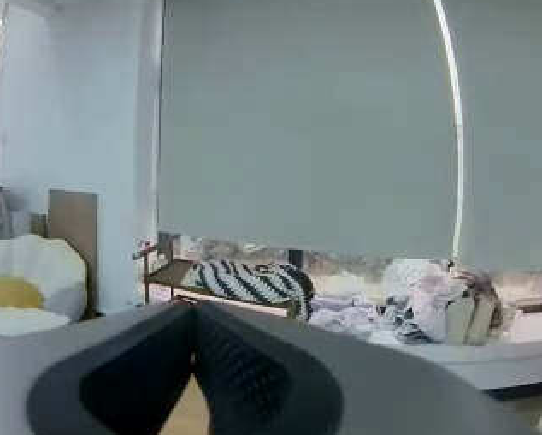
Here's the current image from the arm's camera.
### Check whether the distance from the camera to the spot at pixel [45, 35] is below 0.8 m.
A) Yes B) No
B

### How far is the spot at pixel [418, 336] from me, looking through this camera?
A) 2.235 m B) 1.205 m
B

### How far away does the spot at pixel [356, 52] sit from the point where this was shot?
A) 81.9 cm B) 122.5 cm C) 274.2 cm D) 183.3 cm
B

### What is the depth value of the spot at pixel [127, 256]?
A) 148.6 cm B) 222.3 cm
A

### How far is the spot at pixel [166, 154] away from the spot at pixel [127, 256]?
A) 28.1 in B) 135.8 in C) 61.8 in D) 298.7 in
A

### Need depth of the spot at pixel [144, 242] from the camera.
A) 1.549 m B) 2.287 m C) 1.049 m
A

